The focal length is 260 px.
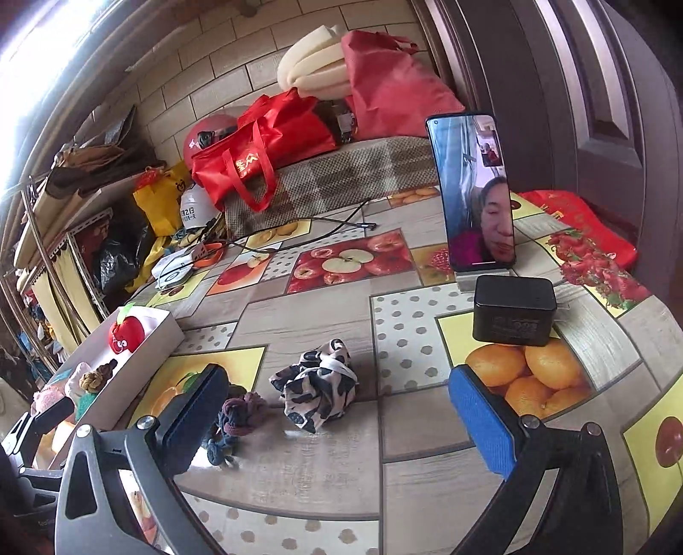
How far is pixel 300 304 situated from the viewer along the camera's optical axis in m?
0.292

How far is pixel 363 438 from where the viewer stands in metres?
0.145

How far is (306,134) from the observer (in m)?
0.566

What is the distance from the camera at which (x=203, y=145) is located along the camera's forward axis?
65.2 cm

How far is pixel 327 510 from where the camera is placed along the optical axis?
108 mm

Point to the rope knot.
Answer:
(237, 419)

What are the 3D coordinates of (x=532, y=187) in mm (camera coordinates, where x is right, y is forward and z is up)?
(499, 502, 263)

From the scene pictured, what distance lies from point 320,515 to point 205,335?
251 millimetres

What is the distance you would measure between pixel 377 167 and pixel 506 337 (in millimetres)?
522

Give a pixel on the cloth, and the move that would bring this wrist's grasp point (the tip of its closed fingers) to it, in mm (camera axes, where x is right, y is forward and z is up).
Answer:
(318, 395), offset (-13, 18, -26)

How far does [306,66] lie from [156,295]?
0.684 m

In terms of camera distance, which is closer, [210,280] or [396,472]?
[396,472]

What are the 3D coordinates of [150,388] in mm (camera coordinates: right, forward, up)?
(-217, 231, -113)

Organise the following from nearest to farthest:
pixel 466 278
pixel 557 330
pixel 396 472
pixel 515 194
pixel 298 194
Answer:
pixel 396 472 → pixel 557 330 → pixel 466 278 → pixel 515 194 → pixel 298 194

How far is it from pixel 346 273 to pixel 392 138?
1.327 feet

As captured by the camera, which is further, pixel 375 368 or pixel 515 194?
pixel 515 194

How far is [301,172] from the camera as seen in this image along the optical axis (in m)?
0.606

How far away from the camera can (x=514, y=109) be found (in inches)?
16.25

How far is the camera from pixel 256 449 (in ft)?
0.500

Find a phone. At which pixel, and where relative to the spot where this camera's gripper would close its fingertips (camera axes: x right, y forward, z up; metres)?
(474, 192), offset (0.128, 0.086, 0.129)

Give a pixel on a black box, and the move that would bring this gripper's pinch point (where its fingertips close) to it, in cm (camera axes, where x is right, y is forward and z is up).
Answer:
(515, 310), offset (11.9, 2.1, 2.3)
